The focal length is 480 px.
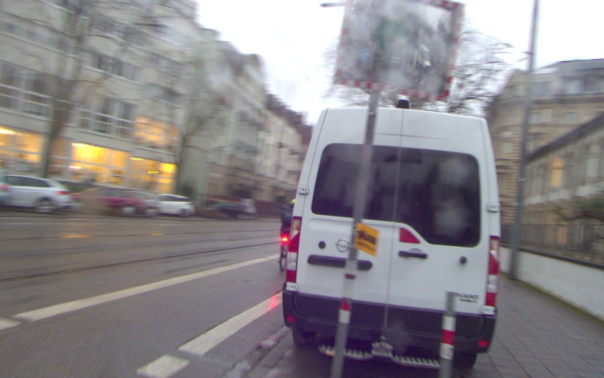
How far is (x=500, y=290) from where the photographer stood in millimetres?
4355

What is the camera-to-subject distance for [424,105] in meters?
3.78

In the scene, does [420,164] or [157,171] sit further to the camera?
[157,171]

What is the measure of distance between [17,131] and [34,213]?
13671 mm

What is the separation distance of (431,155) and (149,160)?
43.9 meters

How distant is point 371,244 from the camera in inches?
145

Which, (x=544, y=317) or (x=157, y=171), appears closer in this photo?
(x=544, y=317)

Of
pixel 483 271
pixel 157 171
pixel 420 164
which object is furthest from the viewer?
pixel 157 171

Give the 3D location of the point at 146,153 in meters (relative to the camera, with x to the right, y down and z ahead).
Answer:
(-14.25, -3.15, 44.67)

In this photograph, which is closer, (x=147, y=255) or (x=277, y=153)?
(x=147, y=255)

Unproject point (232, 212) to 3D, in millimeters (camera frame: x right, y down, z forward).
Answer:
(-6174, 1966, 42677)

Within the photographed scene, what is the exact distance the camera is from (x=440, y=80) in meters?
3.58

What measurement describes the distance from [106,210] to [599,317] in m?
21.8

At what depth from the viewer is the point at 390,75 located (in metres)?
3.52

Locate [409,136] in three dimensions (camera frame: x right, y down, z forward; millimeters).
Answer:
(1027, -475, 4478)

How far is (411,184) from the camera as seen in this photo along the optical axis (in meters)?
4.28

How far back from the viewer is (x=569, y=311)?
9439 millimetres

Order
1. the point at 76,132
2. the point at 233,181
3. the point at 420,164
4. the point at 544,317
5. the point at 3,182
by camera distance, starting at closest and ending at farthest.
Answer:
the point at 420,164 < the point at 544,317 < the point at 3,182 < the point at 76,132 < the point at 233,181

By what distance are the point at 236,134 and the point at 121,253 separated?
49.9 m

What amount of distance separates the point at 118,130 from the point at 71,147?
16.4 feet

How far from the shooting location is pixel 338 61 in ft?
11.0

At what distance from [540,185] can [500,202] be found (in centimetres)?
3545

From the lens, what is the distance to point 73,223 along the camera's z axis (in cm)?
1702
